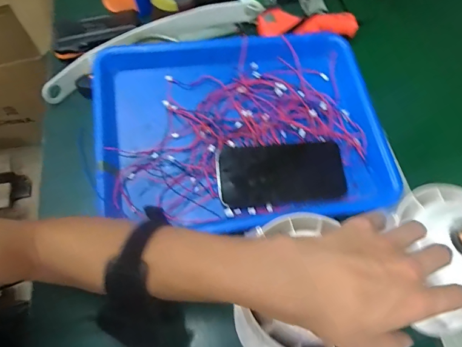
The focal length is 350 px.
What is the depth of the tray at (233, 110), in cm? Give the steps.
Edge pixels: (94, 149), (381, 125)
Actual size across the line of sight ≈ 35.4 cm
Size in pixels = √((381 − 94)² + (149 − 125)²) = 288 px
Distance = focal length × actual size / size in pixels = 350 × 35.4 / 288 = 43.0 cm
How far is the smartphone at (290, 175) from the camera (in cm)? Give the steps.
Edge pixels: (217, 178), (344, 171)
Actual size across the line of sight ≈ 14.8 cm
Size in pixels = √((344 − 217)² + (178 − 171)²) = 127 px
Distance = focal length × actual size / size in pixels = 350 × 14.8 / 127 = 40.8 cm
